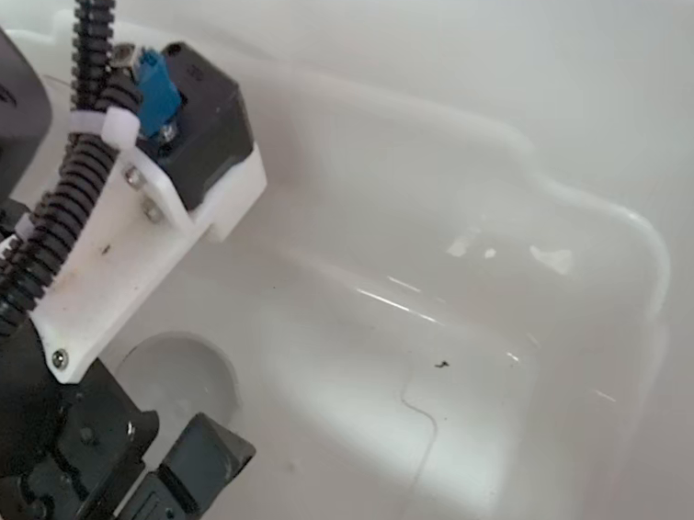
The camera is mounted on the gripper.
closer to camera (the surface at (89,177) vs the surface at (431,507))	the surface at (89,177)
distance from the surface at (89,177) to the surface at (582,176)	153 millimetres
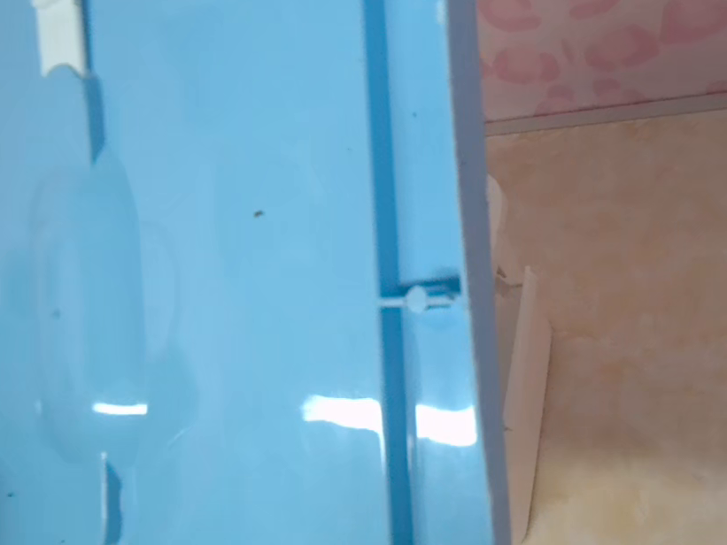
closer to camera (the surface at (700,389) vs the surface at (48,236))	the surface at (48,236)
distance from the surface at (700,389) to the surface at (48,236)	404 millimetres
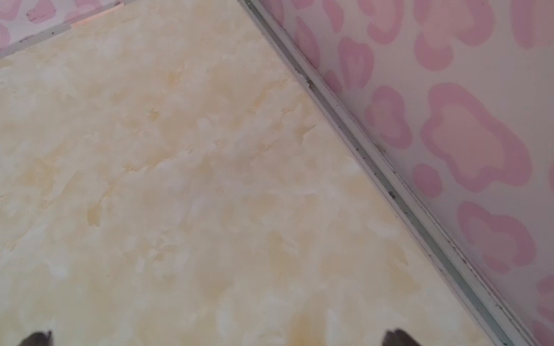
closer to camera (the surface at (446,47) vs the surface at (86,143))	the surface at (446,47)
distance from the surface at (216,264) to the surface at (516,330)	255 millimetres
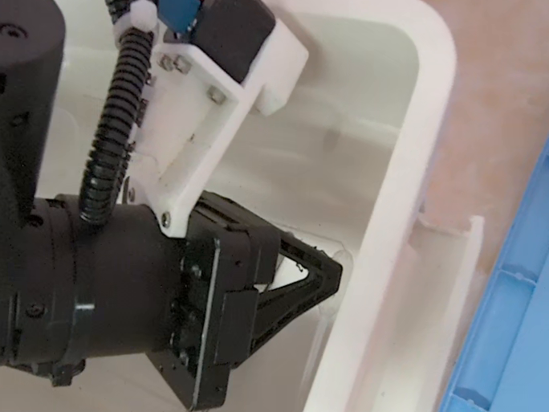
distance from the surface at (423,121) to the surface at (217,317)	96 millimetres
